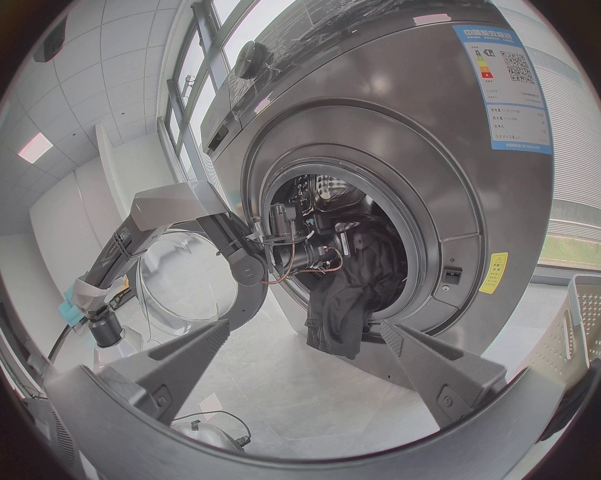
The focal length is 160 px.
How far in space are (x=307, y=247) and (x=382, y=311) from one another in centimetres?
17.4

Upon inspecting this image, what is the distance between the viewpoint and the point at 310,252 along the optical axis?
0.914ft

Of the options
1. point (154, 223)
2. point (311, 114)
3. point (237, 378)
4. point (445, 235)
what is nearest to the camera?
point (445, 235)

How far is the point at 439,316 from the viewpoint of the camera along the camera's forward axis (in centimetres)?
17.4

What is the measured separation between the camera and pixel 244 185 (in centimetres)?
33.4

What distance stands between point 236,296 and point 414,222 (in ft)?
1.441

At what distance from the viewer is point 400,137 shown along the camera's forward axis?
11.9 cm

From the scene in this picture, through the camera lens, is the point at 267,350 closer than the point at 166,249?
No

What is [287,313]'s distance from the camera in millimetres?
585

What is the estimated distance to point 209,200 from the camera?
22.5 centimetres

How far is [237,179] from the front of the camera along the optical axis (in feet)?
1.112

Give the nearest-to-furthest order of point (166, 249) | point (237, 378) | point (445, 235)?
point (445, 235)
point (166, 249)
point (237, 378)

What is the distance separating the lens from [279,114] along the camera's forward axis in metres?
0.184

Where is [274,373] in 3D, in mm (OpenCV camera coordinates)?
(-103, 515, 510)

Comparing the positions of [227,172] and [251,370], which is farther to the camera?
[251,370]

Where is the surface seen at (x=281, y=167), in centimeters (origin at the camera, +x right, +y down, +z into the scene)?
(-3.0, -11.3, 24.1)

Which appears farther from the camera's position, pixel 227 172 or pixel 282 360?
pixel 282 360

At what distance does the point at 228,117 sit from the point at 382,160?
0.270 metres

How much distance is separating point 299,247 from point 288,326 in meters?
0.593

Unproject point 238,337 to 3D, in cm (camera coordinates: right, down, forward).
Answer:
(-31.4, 49.6, 72.1)

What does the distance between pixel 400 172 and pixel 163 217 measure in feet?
0.989

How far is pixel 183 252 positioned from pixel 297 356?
1.811ft

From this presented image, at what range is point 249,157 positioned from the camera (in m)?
0.274
